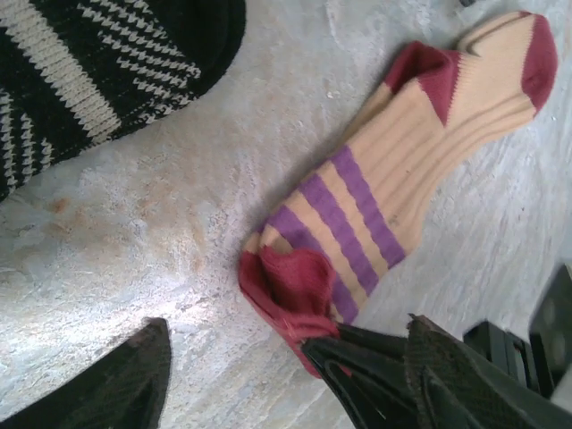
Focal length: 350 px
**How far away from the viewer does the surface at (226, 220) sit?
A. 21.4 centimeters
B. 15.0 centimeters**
B.

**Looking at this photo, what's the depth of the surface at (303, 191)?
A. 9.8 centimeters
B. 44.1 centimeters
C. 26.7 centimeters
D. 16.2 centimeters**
D.

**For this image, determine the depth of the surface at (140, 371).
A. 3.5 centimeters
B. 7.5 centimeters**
B.

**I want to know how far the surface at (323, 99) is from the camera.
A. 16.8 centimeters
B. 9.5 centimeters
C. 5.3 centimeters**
A.

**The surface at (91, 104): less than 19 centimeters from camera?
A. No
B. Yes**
B.

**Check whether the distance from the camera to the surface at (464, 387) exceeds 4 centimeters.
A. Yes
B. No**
A.

